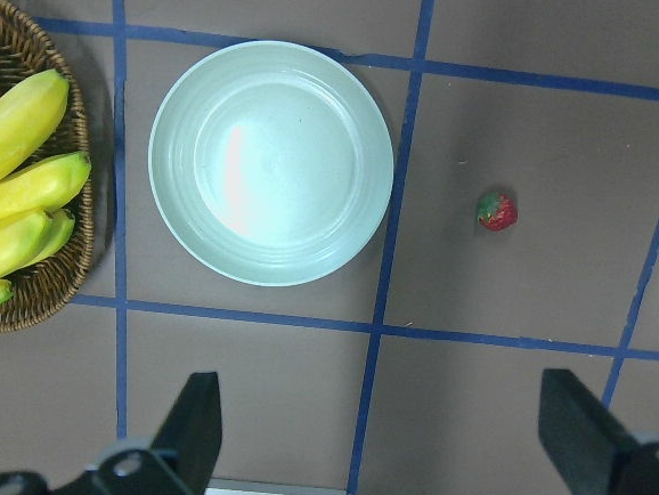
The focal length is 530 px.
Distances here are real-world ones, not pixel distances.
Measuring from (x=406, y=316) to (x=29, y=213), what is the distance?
322mm

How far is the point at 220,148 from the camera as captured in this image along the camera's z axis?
1.454ft

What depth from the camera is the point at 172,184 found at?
0.442 meters

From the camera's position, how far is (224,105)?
0.431 metres

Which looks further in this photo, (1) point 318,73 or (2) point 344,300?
(2) point 344,300

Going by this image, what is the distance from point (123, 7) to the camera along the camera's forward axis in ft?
1.370

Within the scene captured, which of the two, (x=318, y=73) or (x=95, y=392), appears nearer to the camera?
(x=318, y=73)

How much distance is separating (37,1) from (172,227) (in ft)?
0.658

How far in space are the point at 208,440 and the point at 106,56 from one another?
15.25 inches

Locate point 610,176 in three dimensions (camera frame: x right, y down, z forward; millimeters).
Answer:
(241, -61, 453)

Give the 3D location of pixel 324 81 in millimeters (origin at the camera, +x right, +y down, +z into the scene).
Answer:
(-4, -130, 421)

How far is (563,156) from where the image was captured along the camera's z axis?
44.8 centimetres

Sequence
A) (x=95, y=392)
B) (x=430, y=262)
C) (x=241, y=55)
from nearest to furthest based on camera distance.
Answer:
(x=241, y=55)
(x=430, y=262)
(x=95, y=392)

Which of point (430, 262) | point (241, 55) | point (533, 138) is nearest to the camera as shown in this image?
point (241, 55)

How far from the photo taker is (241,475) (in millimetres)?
555

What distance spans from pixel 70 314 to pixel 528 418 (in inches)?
17.92

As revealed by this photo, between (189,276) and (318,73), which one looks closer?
(318,73)

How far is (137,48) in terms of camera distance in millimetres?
427

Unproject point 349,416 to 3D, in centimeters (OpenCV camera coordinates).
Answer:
(2.0, 16.9, 53.2)

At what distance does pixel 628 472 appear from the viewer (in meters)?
0.096

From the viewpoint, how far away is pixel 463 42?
0.421 metres

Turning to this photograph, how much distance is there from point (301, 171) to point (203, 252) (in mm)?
108

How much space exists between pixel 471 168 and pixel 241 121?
19.6cm
